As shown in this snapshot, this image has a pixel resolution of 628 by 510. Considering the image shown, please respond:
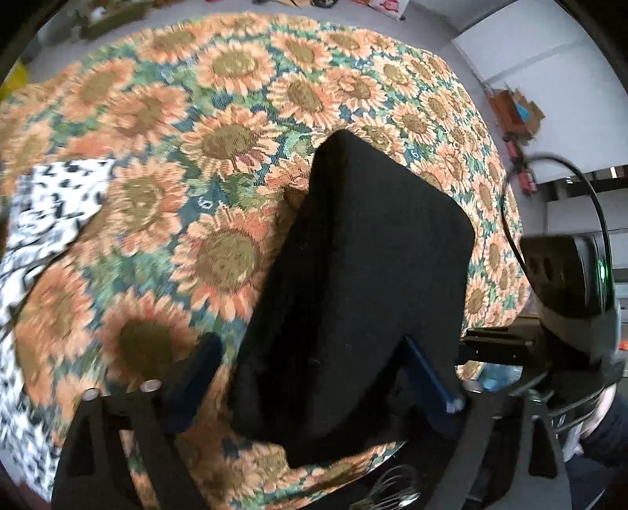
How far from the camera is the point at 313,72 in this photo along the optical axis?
0.191 meters

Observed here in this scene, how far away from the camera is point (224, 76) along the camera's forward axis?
0.516ft

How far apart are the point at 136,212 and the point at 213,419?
16.4 cm

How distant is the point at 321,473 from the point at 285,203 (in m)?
0.258

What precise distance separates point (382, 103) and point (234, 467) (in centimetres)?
40.5

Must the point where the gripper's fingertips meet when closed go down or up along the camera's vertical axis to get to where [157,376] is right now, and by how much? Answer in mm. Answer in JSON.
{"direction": "down", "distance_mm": 45}

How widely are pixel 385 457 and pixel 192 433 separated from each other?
21.5 cm

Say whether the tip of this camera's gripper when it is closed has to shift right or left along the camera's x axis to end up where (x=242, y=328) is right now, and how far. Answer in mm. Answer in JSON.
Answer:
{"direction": "left", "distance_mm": 49}

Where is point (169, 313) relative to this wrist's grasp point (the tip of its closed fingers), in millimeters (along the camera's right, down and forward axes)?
(-97, -2, 12)

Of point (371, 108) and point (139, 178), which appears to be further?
point (371, 108)

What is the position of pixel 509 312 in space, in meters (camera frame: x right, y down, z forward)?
(0.383, 0.090, 0.347)

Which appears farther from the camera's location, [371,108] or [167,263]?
[371,108]

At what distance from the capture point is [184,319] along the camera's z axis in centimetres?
14.7

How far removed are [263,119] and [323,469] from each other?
1.078 feet

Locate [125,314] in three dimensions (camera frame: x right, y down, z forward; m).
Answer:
(-0.130, 0.034, 0.130)

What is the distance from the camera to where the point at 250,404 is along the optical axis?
0.470 feet

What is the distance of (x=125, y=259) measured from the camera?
0.431 ft

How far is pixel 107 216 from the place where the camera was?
125mm

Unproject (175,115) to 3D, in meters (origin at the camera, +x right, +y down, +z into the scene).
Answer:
(-0.110, -0.122, 0.143)

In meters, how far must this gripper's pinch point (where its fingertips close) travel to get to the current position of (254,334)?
0.050

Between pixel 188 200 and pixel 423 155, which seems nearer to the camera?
pixel 188 200

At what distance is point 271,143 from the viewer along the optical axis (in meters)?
0.174

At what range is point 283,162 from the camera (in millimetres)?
177

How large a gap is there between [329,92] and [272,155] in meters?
0.105

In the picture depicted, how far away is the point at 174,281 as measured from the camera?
14.5 centimetres
